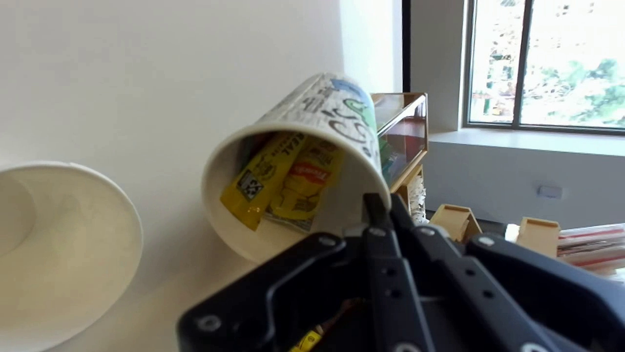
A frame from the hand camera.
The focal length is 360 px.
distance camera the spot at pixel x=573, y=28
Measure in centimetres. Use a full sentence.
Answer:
The spot at pixel x=573, y=28 has a depth from the camera of 217.6 cm.
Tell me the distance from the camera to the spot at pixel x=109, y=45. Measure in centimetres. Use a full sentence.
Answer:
The estimated depth of the spot at pixel x=109, y=45 from the camera is 27.4 cm.
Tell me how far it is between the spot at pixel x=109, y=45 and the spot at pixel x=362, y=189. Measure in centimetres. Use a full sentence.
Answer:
The straight-line distance between the spot at pixel x=109, y=45 and the spot at pixel x=362, y=189 is 22.9 cm.
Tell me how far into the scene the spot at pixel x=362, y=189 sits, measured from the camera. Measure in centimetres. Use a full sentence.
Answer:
From the lens, the spot at pixel x=362, y=189 is about 18.3 cm away.
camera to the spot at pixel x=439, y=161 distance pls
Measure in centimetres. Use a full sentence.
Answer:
The scene depth at the spot at pixel x=439, y=161 is 251.9 cm.
